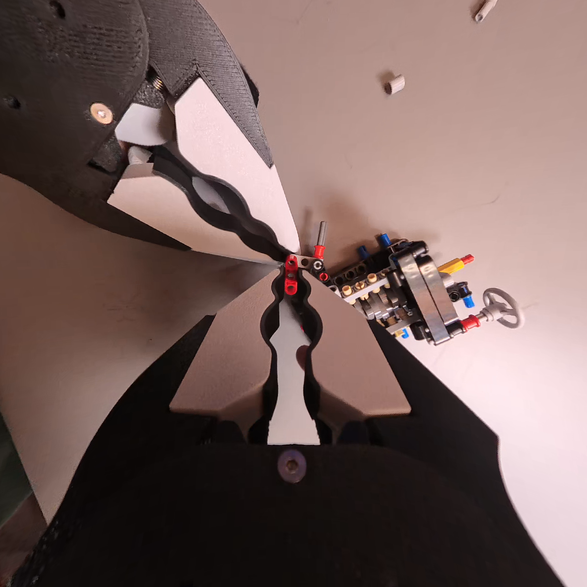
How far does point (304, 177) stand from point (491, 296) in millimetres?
132

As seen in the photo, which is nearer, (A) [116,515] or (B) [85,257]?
(A) [116,515]

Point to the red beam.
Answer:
(290, 275)

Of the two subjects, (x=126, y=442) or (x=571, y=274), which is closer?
(x=126, y=442)

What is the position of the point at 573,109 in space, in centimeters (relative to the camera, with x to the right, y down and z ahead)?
(16.7, -11.0, 14.7)

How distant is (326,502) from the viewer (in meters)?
0.045

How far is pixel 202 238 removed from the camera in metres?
0.130

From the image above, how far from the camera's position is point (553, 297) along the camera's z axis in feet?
0.550

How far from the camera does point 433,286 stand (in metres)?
0.127

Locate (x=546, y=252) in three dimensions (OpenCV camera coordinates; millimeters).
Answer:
(167, -27, 163)

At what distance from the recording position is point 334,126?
0.159 meters

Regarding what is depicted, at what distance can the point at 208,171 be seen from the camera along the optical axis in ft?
0.351

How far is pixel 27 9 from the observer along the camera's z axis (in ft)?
0.213

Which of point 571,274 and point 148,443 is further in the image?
point 571,274

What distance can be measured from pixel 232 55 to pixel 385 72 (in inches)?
4.59

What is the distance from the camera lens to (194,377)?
7.2cm

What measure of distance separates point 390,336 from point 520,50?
19.4cm

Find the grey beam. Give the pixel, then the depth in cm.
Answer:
(301, 261), 16.1 cm

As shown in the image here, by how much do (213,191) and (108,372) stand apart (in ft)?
0.567
